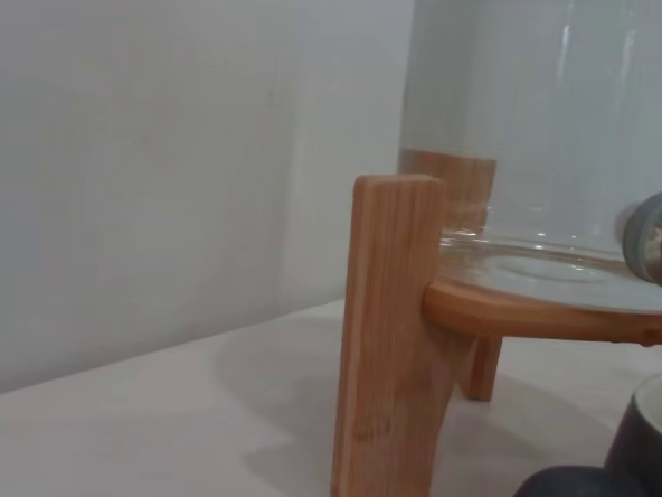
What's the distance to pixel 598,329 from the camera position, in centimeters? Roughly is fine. 25 centimeters
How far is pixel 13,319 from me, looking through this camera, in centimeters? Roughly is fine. 38 centimeters
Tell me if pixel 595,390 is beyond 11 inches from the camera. Yes
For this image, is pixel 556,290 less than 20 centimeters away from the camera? No
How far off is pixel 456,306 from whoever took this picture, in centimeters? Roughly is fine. 25 centimeters
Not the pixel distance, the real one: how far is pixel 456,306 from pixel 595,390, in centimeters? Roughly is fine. 23 centimeters
